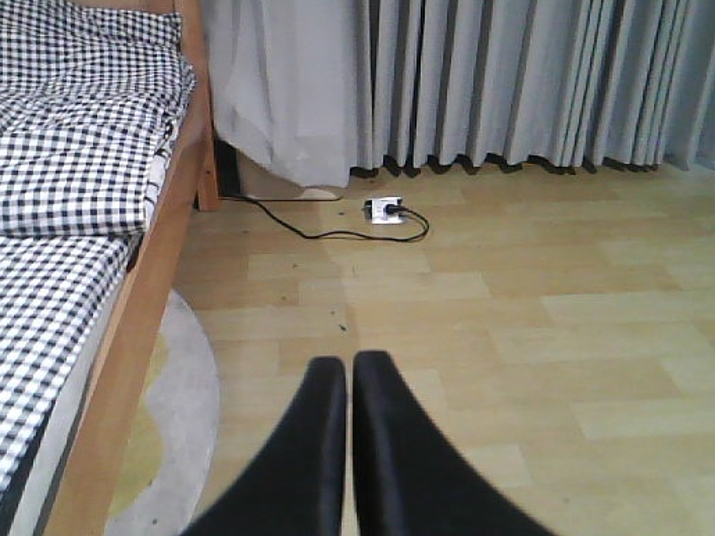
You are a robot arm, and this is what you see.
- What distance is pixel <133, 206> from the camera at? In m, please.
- 1.03 metres
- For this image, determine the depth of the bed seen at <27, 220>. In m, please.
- 1.00 metres
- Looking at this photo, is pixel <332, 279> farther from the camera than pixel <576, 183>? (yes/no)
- no
